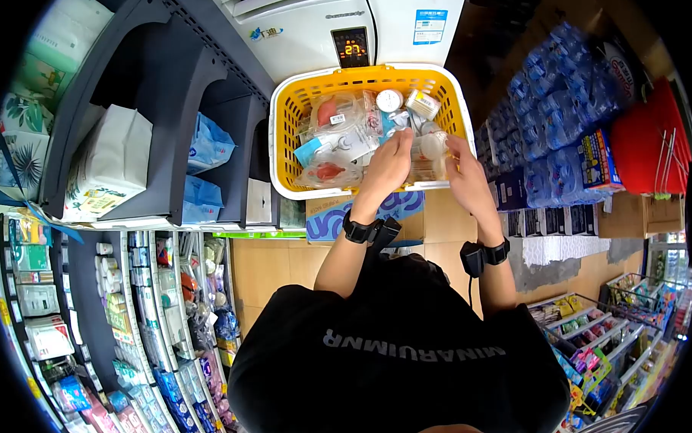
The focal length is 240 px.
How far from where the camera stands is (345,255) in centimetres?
40.0

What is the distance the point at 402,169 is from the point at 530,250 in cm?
193.6

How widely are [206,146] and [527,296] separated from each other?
2.232 m

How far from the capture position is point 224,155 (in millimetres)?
405

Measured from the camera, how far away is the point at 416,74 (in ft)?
1.519

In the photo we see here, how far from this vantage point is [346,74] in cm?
47.6

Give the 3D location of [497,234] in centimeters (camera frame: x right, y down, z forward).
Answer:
(25.2, 3.0, 33.1)

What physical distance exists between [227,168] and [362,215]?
0.928 feet

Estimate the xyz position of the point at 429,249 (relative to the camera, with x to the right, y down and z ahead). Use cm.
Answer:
(59.1, 23.1, 158.0)

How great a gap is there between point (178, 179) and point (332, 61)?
0.406m

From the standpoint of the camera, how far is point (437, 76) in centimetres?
45.5

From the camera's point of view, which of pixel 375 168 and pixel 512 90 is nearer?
pixel 375 168

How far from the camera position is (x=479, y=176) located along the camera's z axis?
336mm

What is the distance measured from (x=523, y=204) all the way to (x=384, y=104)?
87.7 cm

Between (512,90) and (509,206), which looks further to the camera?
(509,206)

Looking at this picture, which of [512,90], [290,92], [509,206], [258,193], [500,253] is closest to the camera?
[500,253]

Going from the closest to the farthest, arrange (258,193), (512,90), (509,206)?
(258,193), (512,90), (509,206)

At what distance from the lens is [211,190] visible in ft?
1.280

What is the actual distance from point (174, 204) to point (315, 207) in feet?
1.871

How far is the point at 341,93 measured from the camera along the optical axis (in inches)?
20.67

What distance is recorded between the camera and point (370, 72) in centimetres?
46.8

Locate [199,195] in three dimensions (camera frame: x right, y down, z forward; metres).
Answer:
(-0.262, -0.037, 0.361)

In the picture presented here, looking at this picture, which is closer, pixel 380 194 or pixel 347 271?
pixel 380 194
